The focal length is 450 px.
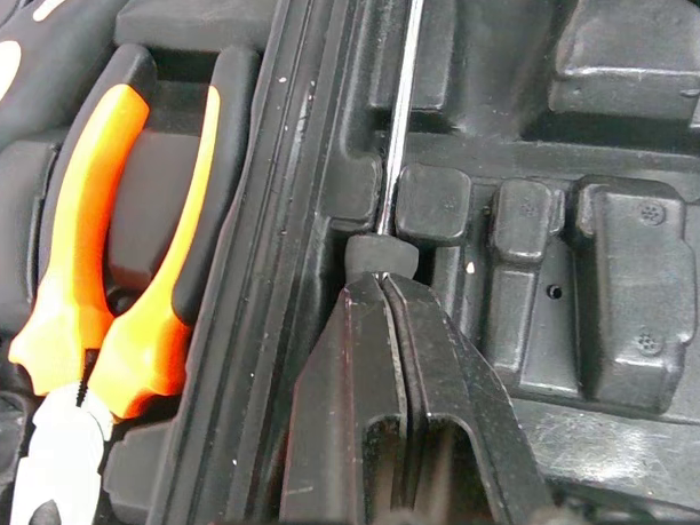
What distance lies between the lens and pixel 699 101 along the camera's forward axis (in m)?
0.113

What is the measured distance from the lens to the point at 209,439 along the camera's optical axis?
0.314ft

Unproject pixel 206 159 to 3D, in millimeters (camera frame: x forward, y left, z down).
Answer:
(115, 37, -26)

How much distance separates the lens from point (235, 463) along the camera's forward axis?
0.094 meters

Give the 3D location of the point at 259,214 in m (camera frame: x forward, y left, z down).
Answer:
(0.108, 0.022, -0.011)

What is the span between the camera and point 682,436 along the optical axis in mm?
102

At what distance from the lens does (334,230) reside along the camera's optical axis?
11.2 cm

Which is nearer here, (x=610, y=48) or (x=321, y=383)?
(x=321, y=383)

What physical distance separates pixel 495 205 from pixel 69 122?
4.92 inches

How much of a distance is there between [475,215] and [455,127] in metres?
0.033

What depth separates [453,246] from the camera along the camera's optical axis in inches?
4.26

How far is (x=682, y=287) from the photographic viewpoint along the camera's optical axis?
0.317 ft

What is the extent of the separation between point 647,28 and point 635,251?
6.1 centimetres

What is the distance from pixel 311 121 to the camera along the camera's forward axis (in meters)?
0.113

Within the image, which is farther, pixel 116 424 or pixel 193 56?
pixel 193 56

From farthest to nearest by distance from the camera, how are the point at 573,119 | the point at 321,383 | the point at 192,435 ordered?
the point at 573,119, the point at 192,435, the point at 321,383

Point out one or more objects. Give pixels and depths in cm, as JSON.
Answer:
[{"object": "long steel-shafted screwdriver", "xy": [405, 98], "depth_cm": 12.5}]

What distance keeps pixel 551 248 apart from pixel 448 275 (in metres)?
0.026
